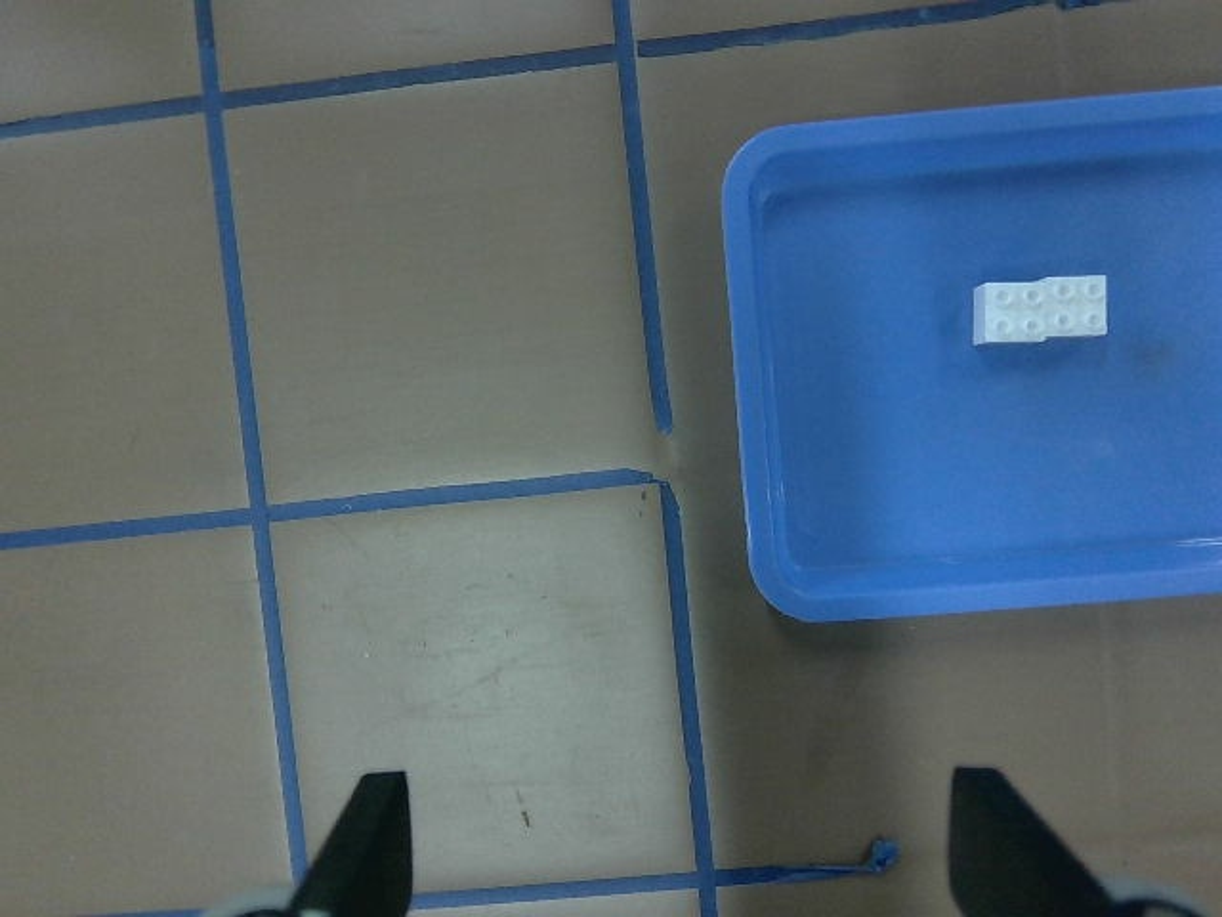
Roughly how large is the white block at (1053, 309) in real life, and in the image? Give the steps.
Actual size ≈ 6.8 cm
Opposite edges: (974, 314), (1106, 306)
Size in pixels = sqrt((1106 - 974)^2 + (314 - 306)^2) = 132 px
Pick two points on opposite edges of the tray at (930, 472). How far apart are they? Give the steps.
Actual size ≈ 26.0 cm
Opposite edges: (968, 110), (1006, 605)
Size in pixels = sqrt((1006 - 968)^2 + (605 - 110)^2) = 496 px
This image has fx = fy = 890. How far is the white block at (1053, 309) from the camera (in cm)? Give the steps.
Distance = focal length * actual size / size in pixels = 890 * 6.8 / 132 = 45.8 cm
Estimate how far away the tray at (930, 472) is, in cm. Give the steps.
Distance = focal length * actual size / size in pixels = 890 * 26.0 / 496 = 46.7 cm
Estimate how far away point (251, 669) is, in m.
0.524
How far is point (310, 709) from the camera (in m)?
0.523
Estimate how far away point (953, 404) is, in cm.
49.9
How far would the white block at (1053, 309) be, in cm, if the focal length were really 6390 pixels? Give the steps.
Distance = focal length * actual size / size in pixels = 6390 * 6.8 / 132 = 329.2 cm
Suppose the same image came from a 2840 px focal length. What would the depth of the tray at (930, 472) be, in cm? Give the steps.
Distance = focal length * actual size / size in pixels = 2840 * 26.0 / 496 = 148.9 cm
